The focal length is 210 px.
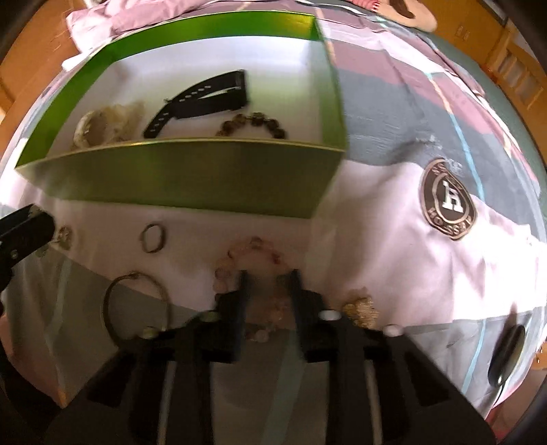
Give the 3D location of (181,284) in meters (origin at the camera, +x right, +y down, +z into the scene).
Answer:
(-0.056, 0.039, 0.121)

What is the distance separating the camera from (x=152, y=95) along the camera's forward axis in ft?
0.59

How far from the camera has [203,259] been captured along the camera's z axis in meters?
0.13

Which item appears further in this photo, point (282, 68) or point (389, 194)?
point (282, 68)

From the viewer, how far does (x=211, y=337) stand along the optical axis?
2.74 inches

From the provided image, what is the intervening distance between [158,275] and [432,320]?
202 millimetres

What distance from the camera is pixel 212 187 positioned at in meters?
0.10

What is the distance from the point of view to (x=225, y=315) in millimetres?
80

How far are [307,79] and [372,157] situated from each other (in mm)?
113

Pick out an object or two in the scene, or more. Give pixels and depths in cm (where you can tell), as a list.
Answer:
- gold brooch [361,308]: 11.7 cm
- thin bangle [137,308]
- pink bead bracelet [253,245]
- small dark ring [153,238]

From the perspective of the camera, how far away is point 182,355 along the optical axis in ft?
0.18

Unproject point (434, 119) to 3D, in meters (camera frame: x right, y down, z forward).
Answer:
(0.206, -0.130, 0.181)

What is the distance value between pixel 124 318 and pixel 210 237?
0.09m

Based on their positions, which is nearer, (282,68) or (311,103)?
(311,103)

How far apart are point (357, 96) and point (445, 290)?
20.5 centimetres

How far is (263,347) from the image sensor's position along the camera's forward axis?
0.11 meters

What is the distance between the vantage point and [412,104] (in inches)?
7.20
